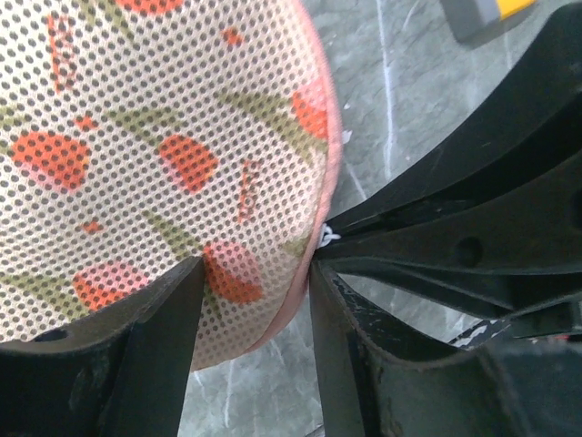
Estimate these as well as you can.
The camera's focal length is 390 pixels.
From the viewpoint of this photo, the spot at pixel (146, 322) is 0.08 metres away.
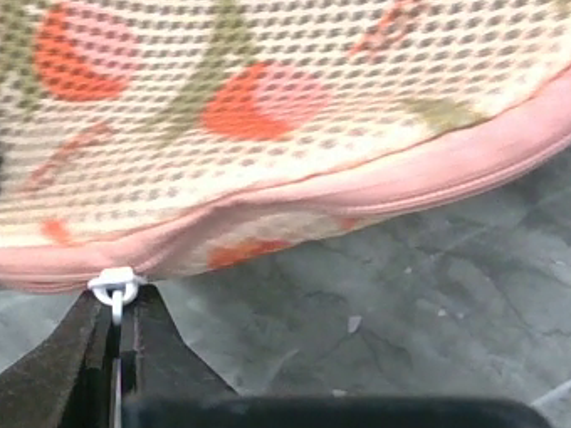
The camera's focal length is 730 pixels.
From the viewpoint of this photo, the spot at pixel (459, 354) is 0.19 metres away.
